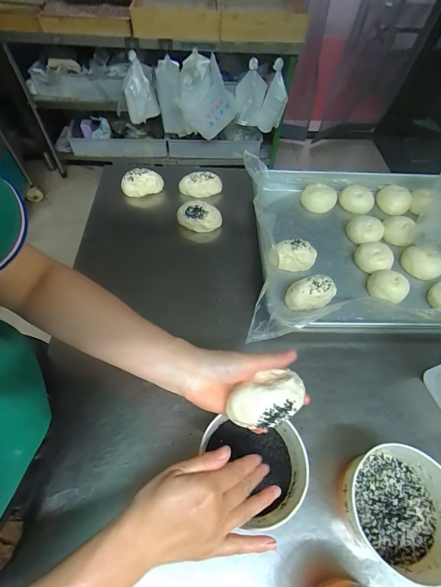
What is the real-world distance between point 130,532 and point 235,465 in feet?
0.370

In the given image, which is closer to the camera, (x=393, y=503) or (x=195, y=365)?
(x=195, y=365)

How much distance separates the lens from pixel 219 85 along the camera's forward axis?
144.7 centimetres

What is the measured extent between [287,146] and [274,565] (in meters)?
2.555

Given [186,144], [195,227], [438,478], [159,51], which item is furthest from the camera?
[186,144]

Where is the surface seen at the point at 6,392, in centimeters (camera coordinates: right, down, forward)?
(-15.8, 7.3, 21.7)

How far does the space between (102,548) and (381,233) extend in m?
0.652

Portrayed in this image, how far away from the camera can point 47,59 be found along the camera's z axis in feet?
4.981

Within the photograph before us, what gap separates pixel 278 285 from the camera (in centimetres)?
55.3

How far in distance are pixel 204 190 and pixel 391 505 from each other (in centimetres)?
63.8

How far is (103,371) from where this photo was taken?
44.5cm

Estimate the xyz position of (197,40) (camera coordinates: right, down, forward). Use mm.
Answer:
(-108, -1203, 1394)

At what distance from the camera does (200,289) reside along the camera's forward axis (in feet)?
1.820

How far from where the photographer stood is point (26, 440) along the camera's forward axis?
0.847ft

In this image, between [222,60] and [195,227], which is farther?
[222,60]

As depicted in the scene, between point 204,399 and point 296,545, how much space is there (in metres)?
0.229

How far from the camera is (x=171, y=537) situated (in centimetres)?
26.0

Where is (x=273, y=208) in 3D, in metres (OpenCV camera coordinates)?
(0.118, -0.191, 0.659)

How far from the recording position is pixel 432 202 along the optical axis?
0.621m

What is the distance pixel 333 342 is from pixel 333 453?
191mm

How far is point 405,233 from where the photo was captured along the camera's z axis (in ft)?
1.962

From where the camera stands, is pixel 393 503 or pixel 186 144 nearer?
pixel 393 503

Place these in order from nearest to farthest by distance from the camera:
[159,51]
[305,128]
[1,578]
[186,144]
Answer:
1. [1,578]
2. [159,51]
3. [186,144]
4. [305,128]
